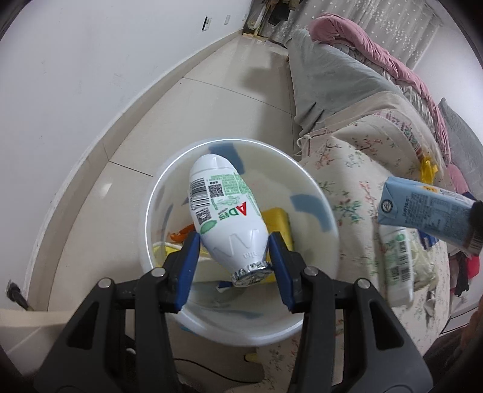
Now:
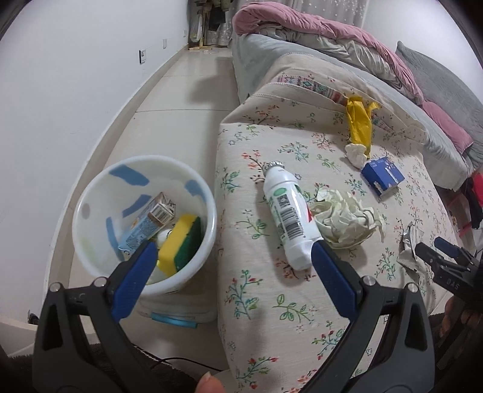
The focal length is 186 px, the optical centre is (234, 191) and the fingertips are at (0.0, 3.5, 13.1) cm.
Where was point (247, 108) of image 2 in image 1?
[359, 132]
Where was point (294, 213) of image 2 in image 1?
[408, 259]
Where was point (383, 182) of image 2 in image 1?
[430, 240]
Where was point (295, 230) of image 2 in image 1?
[407, 274]
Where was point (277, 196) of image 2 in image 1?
[399, 240]
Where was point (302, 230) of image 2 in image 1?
[410, 275]
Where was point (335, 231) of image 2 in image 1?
[417, 277]
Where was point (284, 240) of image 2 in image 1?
[395, 281]
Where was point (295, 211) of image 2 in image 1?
[408, 258]
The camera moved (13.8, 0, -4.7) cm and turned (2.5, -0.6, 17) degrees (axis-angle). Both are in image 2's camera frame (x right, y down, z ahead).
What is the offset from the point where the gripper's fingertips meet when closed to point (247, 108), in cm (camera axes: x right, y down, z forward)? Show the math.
In image 1: (359, 132)
Lens distortion: too large to triangulate
Depth ≈ 27.7 cm
Right of the camera ≈ 2.1 cm
Down from the camera ≈ -13.3 cm
From the fingertips = (right, down, depth) - fingertips = (2.1, -13.3, 27.7) - (0.0, 3.5, 13.1) = (2.1, -16.8, 14.6) cm
Between the fingers? no
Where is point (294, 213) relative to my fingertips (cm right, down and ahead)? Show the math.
In image 1: (408, 259)
Lens distortion: too large to triangulate
Depth ≈ 15.8 cm
Right of the camera ≈ 5.4 cm
Down from the camera ≈ 2.0 cm
From the fingertips = (right, down, depth) - fingertips = (5.4, 2.0, 15.8) - (0.0, 3.5, 13.1) = (5.4, -1.5, 2.7) cm
Between the fingers? no
